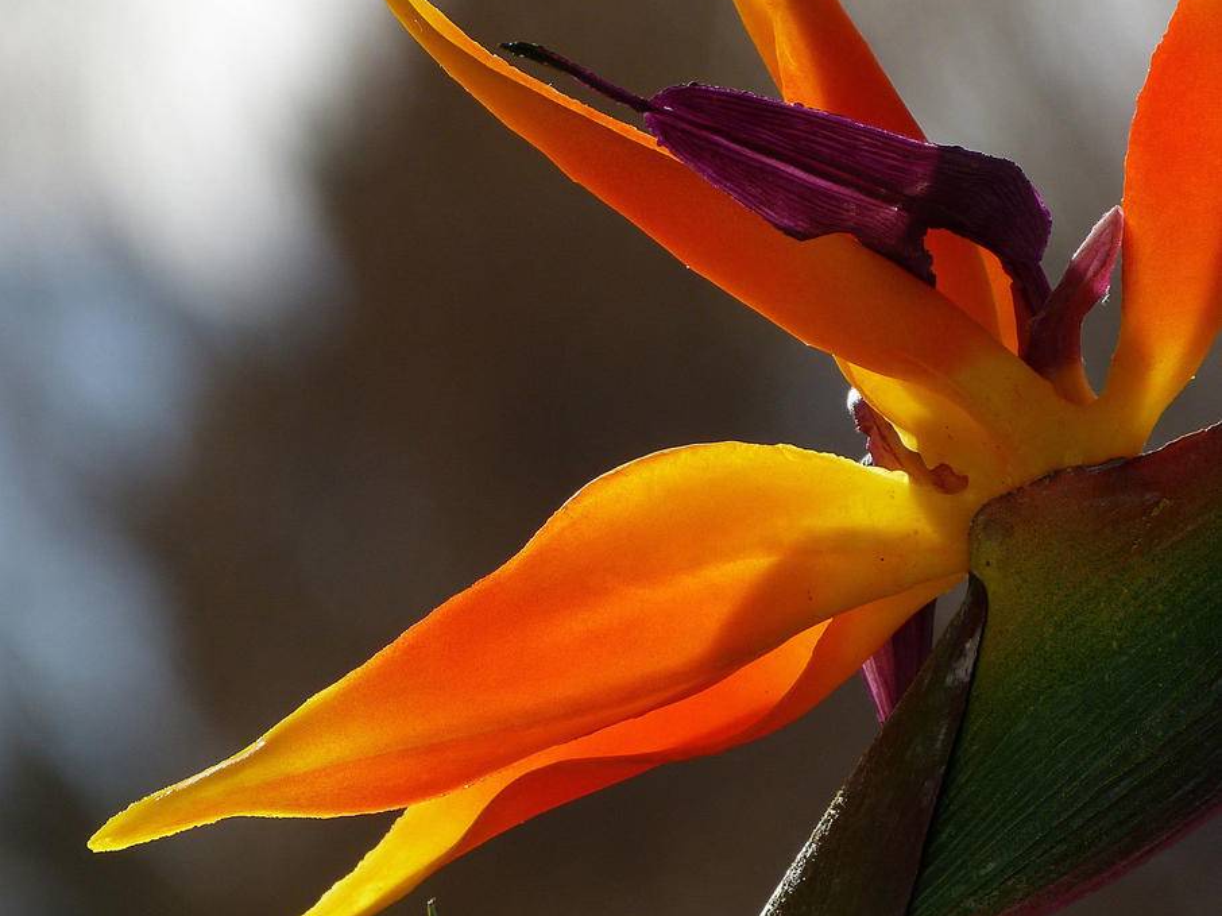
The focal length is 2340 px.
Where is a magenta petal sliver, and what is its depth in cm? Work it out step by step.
Position in the image: (854, 177)
Edges: (645, 116), (1047, 239)
Size in the image = √((1047 - 645)² + (239 - 116)²) = 420 px
Actual size ≈ 4.2 cm
Depth = focal length · actual size / size in the image = 2340 · 4.2 / 420 = 23.4 cm
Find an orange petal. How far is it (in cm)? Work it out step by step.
Position in the image: (588, 630)
Edges: (92, 843), (959, 499)
Size in the image = √((959 - 92)² + (843 - 499)²) = 933 px
Actual size ≈ 9.2 cm
Depth = focal length · actual size / size in the image = 2340 · 9.2 / 933 = 23.1 cm
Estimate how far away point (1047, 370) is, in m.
0.248
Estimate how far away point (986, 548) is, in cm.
23.1
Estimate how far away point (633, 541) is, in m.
0.234
